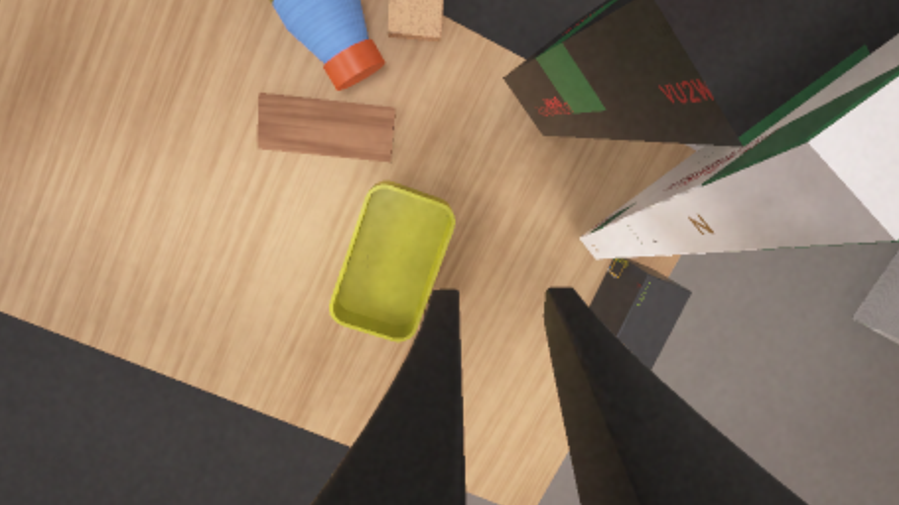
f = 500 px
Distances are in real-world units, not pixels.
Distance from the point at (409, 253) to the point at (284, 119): 11 centimetres
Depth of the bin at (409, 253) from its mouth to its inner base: 2 centimetres
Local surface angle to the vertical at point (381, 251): 90°
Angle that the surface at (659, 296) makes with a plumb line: 90°
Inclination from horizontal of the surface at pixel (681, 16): 1°
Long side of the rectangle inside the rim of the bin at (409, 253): 8 centimetres
